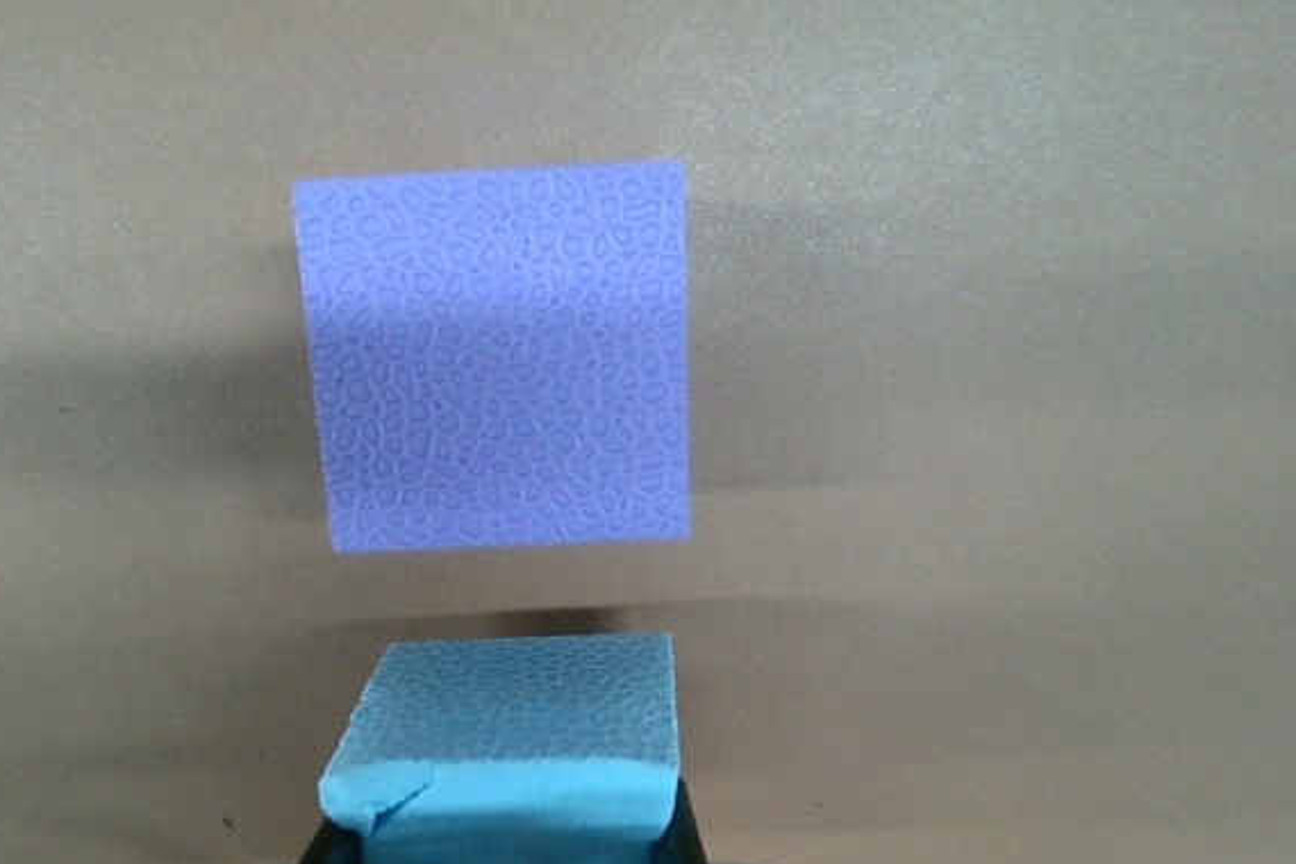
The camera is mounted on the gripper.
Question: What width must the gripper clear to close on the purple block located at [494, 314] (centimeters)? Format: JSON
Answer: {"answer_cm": 5.6}

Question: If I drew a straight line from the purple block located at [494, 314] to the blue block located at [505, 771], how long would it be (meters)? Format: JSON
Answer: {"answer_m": 0.070}

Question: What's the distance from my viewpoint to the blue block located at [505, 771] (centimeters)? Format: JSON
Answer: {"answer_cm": 13.7}

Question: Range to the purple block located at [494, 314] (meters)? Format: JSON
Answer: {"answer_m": 0.129}

